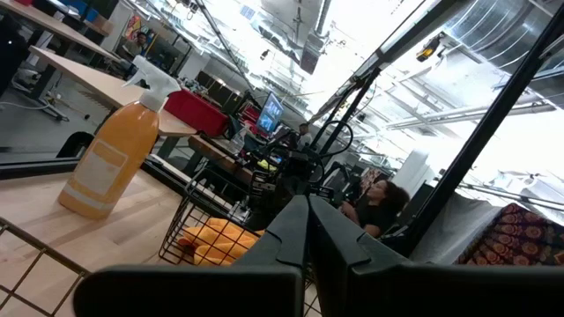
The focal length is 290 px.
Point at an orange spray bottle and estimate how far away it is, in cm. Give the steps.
Pixel: (120, 148)
Edges: (82, 214), (161, 70)
Apparent size = √((161 − 82)² + (214 − 70)²) = 164 px
Physical size ≈ 25.9 cm
Depth = focal length × physical size ÷ apparent size = 290 × 25.9 ÷ 164 = 45.8 cm
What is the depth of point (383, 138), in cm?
491.4
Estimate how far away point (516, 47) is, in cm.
199.1
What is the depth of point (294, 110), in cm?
505.2
